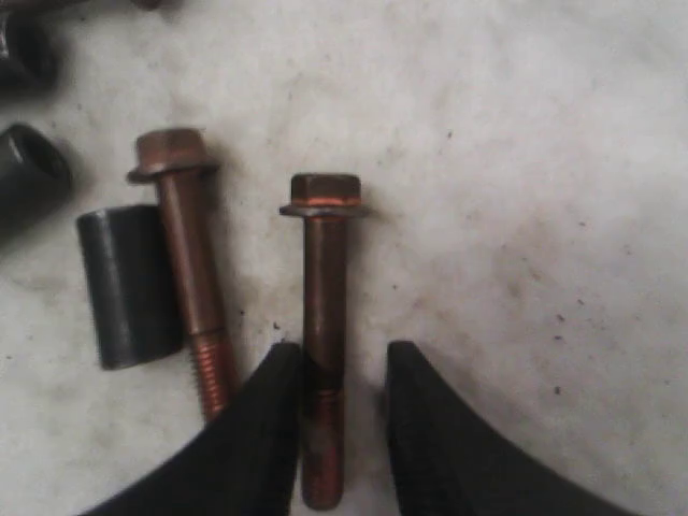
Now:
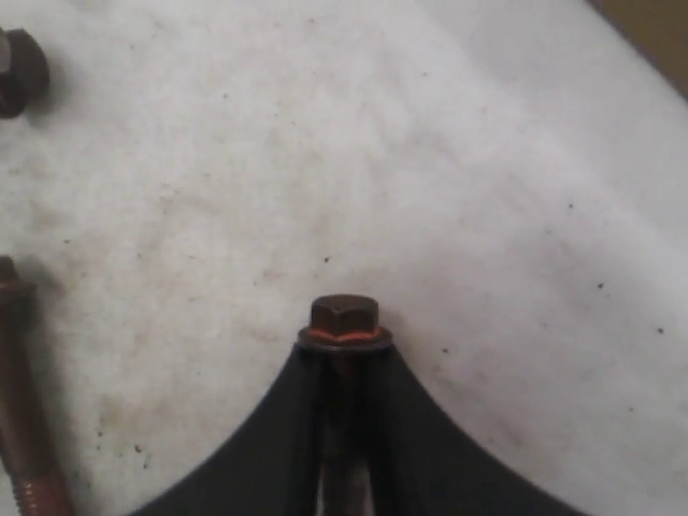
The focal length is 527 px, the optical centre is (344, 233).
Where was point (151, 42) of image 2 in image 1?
out of view
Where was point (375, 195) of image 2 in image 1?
[499, 64]
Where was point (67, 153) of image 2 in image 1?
[198, 45]
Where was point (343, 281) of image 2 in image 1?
[468, 155]
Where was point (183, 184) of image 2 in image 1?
[305, 67]
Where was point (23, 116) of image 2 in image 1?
[156, 12]
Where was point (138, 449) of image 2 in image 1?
[276, 326]
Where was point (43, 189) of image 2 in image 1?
[178, 82]
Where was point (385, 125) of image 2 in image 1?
out of view
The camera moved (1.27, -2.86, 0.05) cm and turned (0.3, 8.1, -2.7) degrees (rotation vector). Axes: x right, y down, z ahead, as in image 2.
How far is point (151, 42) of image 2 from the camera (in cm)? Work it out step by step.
Match in image 1: out of view, so can't triangulate
Depth ≈ 12.4 cm
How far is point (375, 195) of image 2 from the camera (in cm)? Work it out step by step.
Match in image 1: (499, 64)
Lens distortion: small
Without the rotation = (499, 64) rotated by (-0.3, -8.1, 2.7) degrees = (428, 78)
Shift in y = 78 - 195 = -117 px
Pixels from centre = 78 - 233 = -155 px
Depth = (focal length × move down - pixels from centre × move ahead) / shift = (527 × (-2.86) - (-155) × 0.05) / (-117) = (-1507.22 - (-7.75)) / (-117) = -1499.47 / (-117) = 12.8 cm
